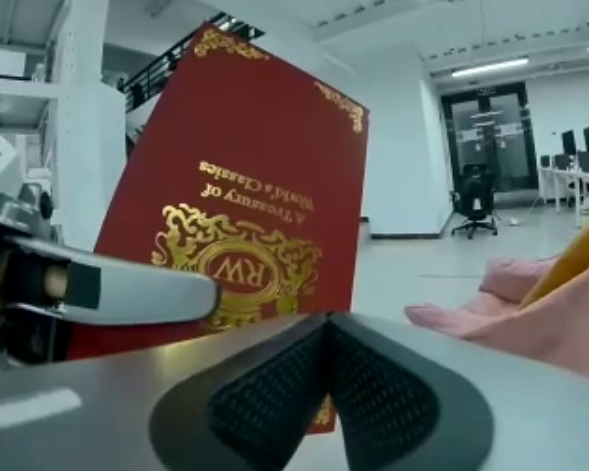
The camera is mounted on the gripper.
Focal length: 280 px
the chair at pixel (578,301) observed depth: 0.39 meters.
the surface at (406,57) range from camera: 3.34 meters.
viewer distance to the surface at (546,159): 3.80 meters.
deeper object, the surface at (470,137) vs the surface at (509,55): The surface at (470,137).
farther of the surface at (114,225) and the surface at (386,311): The surface at (386,311).
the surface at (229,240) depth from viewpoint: 0.17 meters.
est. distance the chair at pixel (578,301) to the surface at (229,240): 0.63 meters.
